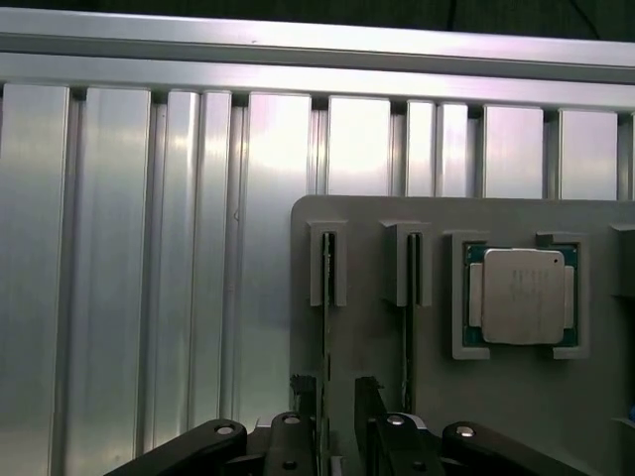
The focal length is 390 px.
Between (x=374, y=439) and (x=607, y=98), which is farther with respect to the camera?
(x=607, y=98)

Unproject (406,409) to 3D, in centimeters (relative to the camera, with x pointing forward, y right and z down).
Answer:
(17.6, 4.0, 7.5)

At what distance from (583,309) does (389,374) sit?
94 mm

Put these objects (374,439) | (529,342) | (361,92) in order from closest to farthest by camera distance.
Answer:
(374,439) < (529,342) < (361,92)

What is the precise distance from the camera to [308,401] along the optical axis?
12.0 cm

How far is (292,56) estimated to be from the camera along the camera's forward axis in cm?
19.7

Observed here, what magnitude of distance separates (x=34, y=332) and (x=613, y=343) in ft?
0.923

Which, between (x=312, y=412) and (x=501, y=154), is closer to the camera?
(x=312, y=412)

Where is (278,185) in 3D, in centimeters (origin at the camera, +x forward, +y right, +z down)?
(19.2, -1.9, -2.8)

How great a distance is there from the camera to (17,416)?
0.183 meters

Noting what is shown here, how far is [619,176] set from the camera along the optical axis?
204 millimetres

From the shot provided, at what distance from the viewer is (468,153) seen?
201mm

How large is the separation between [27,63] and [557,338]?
0.284m

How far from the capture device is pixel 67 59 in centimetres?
19.1

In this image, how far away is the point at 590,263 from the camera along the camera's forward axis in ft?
0.626

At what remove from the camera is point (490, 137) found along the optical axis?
19.8cm

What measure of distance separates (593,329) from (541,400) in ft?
0.142

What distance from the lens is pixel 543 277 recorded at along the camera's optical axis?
17.5 centimetres

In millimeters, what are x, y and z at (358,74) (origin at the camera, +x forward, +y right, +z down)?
(197, 21, -85)

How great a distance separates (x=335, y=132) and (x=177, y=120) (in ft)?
0.259

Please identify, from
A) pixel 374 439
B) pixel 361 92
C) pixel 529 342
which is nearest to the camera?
pixel 374 439

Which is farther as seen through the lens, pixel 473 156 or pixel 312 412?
pixel 473 156

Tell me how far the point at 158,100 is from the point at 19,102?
2.59 inches
